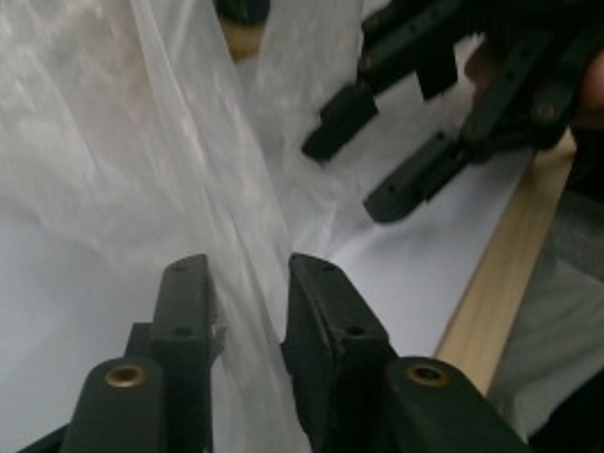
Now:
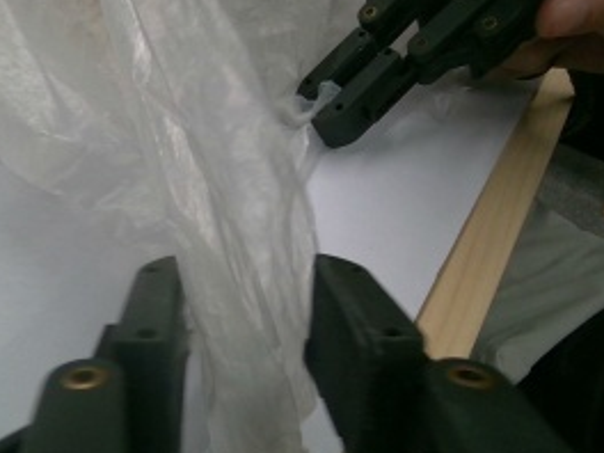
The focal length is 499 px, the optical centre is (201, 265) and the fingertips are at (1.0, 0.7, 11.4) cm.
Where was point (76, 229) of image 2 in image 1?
[109, 283]
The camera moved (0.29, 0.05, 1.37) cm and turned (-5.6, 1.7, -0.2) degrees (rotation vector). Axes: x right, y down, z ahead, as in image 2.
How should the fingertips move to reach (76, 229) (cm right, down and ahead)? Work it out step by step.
Match in image 1: (109, 283)
Lens distortion: small
With the camera's turn undone = (109, 283) rotated by (5.6, -1.7, 0.2) degrees = (93, 234)
Disparity in x = 93 - 76 = 17 px
Pixels from centre = 93 - 201 = -108 px
Depth = (focal length × move right - pixels from centre × move ahead) / disparity = (499 × 0.29 - (-108) × 1.37) / 17 = (144.71 - (-147.96)) / 17 = 292.67 / 17 = 17.2 cm
Right of the camera = (x - centre x) × depth / focal length = (76 - 201) × 17.2 / 499 = -4.3 cm
Down from the camera = (y - centre y) × depth / focal length = (229 - 265) × 17.2 / 499 = -1.2 cm
Offset = (right, down, depth) - fingertips = (-4.3, -1.2, 17.2) - (1.0, 0.7, 11.4) = (-5.3, -1.9, 5.8) cm
Is that point where the fingertips would close? no
